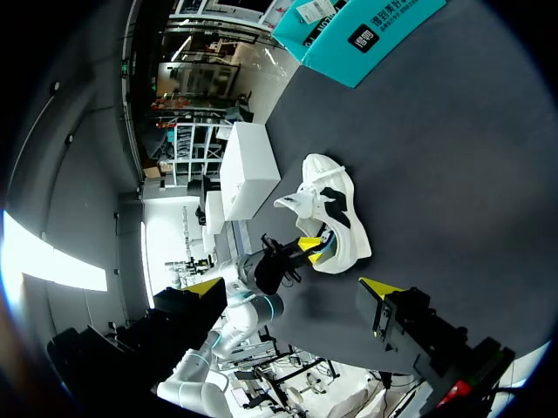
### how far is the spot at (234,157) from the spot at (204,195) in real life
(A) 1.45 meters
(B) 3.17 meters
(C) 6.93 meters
B

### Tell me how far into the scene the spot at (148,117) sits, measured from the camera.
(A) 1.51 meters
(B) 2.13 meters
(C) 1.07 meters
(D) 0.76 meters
B

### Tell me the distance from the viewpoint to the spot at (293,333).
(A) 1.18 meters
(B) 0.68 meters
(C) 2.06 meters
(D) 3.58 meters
B

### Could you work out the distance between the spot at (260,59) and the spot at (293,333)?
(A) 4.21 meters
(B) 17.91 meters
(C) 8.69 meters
A

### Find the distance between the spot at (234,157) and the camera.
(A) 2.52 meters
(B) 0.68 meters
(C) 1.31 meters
B

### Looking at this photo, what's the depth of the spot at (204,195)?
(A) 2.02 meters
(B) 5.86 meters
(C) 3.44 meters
C

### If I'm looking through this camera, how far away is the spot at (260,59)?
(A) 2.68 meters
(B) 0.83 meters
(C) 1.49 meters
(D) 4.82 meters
A

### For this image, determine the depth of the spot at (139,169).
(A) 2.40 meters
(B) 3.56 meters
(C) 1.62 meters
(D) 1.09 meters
B

